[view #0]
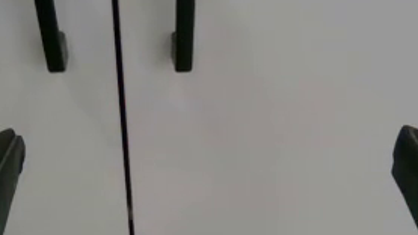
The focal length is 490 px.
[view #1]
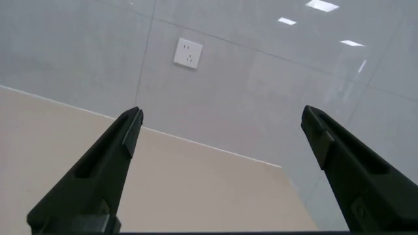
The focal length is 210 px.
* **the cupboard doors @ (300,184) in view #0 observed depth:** 44.1 cm.
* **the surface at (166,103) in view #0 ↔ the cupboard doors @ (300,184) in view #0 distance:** 15.4 cm.
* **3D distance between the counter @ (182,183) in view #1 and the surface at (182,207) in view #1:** 7.6 cm.
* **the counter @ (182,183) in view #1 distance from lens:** 53.8 cm.
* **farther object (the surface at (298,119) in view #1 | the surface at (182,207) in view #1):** The surface at (298,119) in view #1.
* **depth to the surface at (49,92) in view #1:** 79.4 cm.
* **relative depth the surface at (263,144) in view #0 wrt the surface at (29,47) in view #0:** 8.9 cm.
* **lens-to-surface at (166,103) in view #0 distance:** 36.2 cm.
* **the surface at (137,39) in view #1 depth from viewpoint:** 71.9 cm.
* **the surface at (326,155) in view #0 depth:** 42.4 cm.
